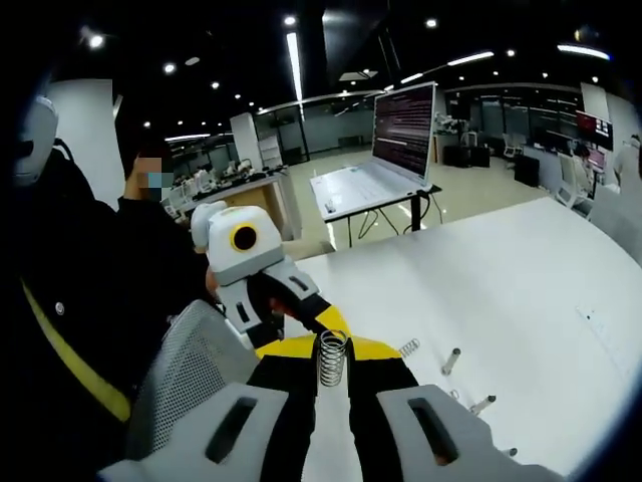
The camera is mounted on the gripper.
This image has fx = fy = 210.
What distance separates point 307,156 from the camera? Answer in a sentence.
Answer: The z-distance from the camera to point 307,156 is 5348mm.
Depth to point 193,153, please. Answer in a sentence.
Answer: Point 193,153 appears at a camera distance of 4711mm.
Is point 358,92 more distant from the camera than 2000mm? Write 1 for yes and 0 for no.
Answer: 1
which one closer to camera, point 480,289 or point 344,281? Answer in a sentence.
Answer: Between point 480,289 and point 344,281, the one that comes first in depth is point 480,289.
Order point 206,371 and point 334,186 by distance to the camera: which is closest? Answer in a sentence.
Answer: Comparing point 206,371 and point 334,186, the smaller distance from the camera belongs to point 206,371.
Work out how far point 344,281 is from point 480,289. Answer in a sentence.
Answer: The distance from point 344,281 to point 480,289 is 292mm.
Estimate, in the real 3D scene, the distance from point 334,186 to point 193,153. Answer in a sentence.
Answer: In the real scene, point 334,186 and point 193,153 are separated by 6166mm, point to point.
